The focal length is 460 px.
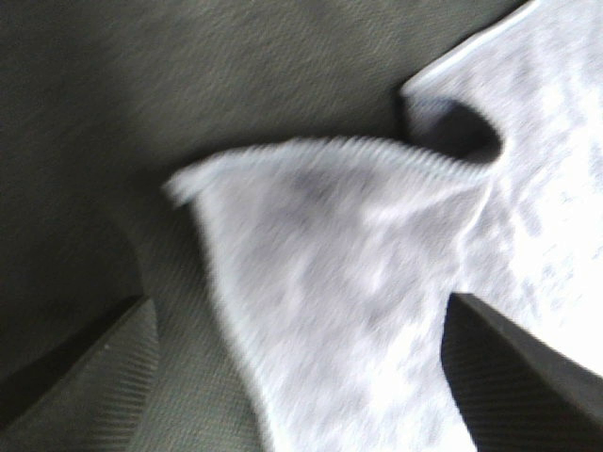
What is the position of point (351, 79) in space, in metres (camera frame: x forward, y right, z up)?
(0.158, 0.018, 0.043)

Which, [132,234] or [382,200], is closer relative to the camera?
[132,234]

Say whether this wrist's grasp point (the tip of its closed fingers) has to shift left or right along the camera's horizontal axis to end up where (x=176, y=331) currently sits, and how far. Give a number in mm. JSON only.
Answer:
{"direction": "left", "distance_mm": 36}

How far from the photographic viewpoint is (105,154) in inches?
4.77

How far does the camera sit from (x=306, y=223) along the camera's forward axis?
0.15 meters

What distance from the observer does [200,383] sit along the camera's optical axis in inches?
5.69

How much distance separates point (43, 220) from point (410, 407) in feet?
0.51

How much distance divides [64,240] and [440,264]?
138 millimetres

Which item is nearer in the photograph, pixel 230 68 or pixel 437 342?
pixel 230 68

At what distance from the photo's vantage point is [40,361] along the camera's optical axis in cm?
8.5

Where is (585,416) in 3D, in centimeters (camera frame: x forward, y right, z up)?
(6.7, 4.1, -3.0)

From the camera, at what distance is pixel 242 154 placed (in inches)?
5.52

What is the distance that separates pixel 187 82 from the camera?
0.424ft

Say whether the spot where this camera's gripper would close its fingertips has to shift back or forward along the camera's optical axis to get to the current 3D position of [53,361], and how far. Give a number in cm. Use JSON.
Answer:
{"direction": "back", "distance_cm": 3.7}

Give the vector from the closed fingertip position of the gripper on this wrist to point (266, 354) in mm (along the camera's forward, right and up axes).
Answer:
(33, -11, -17)

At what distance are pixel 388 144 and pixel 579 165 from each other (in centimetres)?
12.7

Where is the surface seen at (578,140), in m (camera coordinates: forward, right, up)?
(0.232, 0.138, 0.032)

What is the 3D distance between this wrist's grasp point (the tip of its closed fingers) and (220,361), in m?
0.04

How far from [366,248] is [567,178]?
12.8 cm

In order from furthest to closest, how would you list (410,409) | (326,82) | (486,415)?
(410,409) → (326,82) → (486,415)

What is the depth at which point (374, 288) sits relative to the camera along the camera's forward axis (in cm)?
17.4

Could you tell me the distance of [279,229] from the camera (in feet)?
0.49

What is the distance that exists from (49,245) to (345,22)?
110 millimetres

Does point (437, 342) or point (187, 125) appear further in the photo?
point (437, 342)

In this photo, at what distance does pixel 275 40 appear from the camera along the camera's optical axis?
141 millimetres

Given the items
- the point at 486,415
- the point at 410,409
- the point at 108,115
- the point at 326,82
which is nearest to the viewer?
the point at 486,415
